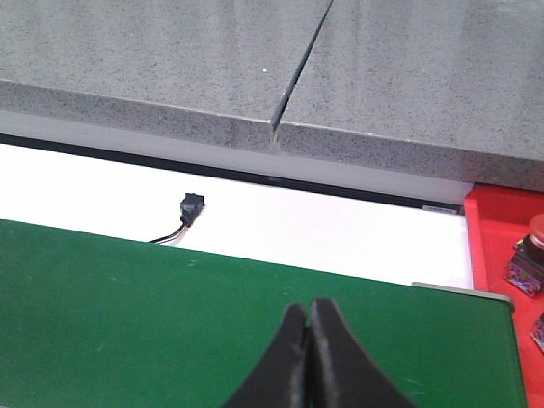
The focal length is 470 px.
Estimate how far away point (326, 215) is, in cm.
53.0
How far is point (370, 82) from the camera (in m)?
0.57
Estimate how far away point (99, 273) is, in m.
0.37
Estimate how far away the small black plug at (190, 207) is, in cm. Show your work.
Physical size ≈ 3.6 cm
Edges: (183, 223), (197, 194)
Size in the image = √((197 − 183)² + (223 − 194)²) = 32 px
Depth = focal length × physical size ÷ size in the image = 470 × 3.6 ÷ 32 = 52.9 cm
